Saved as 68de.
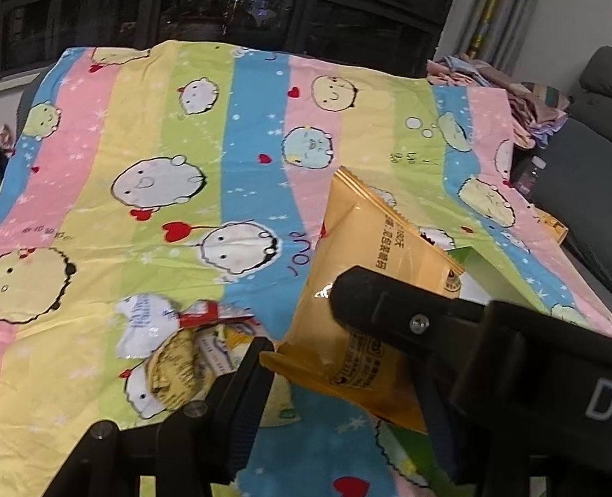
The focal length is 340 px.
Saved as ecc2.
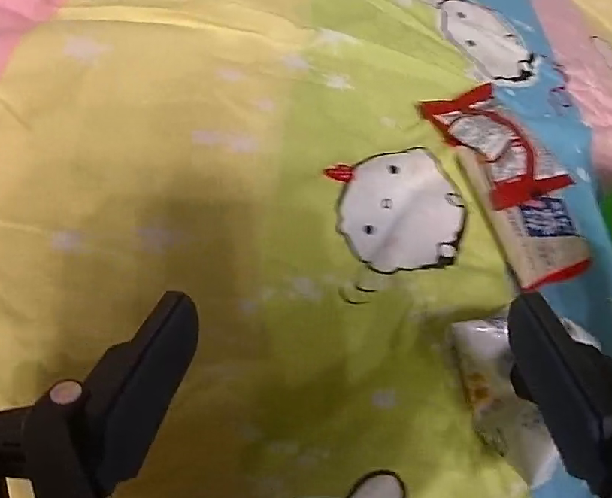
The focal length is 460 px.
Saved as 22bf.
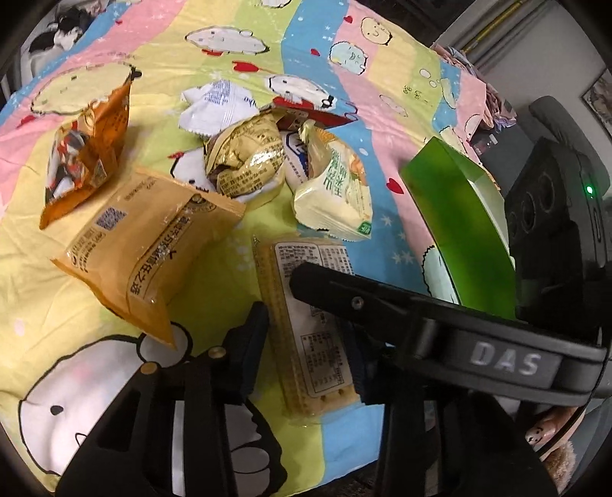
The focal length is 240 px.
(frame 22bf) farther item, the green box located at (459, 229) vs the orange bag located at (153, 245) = the green box
